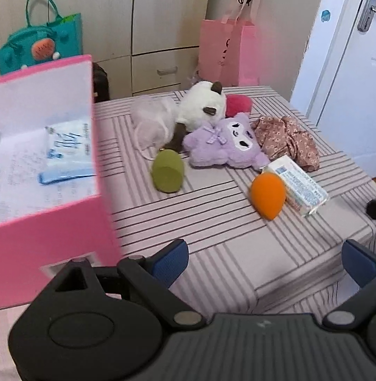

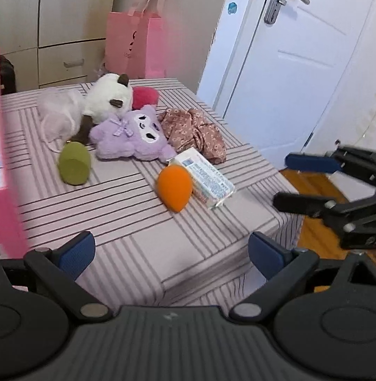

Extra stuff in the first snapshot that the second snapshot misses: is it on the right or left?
Left
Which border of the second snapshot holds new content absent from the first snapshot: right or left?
Right
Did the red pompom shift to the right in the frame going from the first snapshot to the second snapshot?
No
